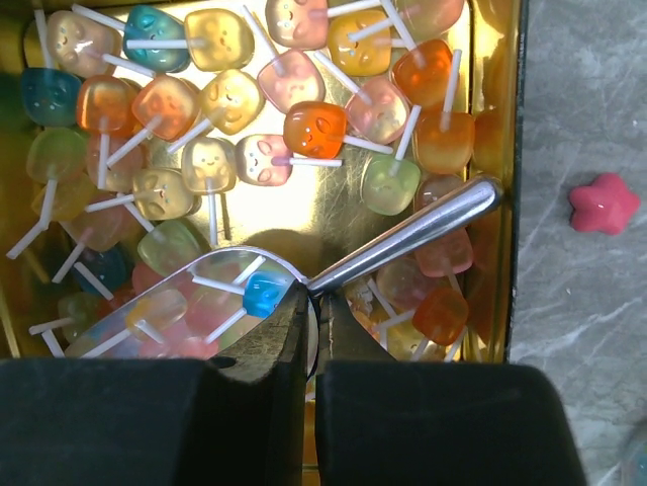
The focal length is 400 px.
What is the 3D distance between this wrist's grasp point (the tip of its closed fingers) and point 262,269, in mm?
22

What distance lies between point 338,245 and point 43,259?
0.365 ft

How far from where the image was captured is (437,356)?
0.522ft

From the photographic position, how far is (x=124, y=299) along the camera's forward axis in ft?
0.54

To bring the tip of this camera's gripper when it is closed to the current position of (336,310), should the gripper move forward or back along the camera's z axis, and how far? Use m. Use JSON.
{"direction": "back", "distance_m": 0.038}

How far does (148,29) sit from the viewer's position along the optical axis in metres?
0.14

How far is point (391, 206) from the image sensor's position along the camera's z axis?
15.0 cm

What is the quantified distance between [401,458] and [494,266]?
107 millimetres

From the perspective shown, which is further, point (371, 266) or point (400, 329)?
point (400, 329)

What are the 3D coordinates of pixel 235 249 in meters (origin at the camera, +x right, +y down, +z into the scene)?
(-0.037, 0.003, 0.154)

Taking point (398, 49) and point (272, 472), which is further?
point (398, 49)

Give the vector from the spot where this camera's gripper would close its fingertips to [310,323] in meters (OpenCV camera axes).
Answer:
(0.000, 0.004, -0.039)

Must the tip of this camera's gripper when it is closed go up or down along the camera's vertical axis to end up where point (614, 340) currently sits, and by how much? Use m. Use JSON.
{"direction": "down", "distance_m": 0.025}

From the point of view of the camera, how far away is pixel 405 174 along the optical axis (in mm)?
145

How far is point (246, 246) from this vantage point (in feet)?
0.50

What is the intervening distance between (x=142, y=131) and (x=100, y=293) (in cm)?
6.8

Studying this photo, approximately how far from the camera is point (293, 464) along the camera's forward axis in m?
0.08

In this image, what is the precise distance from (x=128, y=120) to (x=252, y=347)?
108 millimetres

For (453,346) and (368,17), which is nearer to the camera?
(368,17)

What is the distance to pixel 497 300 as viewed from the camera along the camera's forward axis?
0.406ft

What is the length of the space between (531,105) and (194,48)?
0.12m

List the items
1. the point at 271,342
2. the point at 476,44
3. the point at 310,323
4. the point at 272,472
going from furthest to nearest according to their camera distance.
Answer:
the point at 476,44, the point at 310,323, the point at 271,342, the point at 272,472

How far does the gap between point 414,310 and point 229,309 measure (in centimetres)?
7.2

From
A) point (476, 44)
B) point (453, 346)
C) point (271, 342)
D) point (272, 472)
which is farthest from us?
point (453, 346)

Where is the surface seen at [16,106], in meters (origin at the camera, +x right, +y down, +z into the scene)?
(-0.109, -0.046, 0.137)

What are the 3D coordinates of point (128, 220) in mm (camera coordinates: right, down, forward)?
(-80, -8, 156)

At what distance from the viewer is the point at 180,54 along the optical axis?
13.9cm
